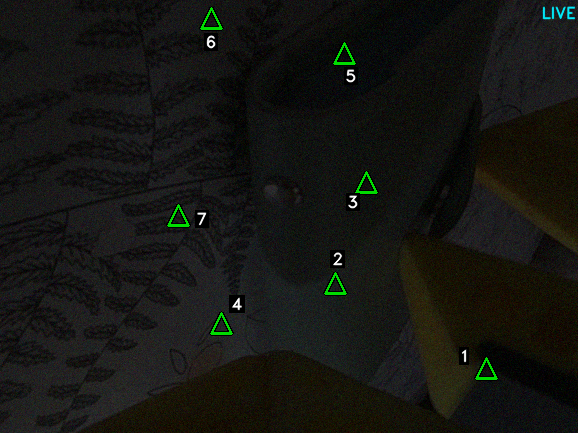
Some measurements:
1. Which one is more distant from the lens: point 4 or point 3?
point 4
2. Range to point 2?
10.8 centimetres
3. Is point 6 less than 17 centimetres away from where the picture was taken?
yep
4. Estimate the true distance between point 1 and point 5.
6.3 centimetres
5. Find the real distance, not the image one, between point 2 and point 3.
2.5 centimetres
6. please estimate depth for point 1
10.0 centimetres
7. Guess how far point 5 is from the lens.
9.7 centimetres
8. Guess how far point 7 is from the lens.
8.8 centimetres
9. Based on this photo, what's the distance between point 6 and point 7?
3.2 centimetres
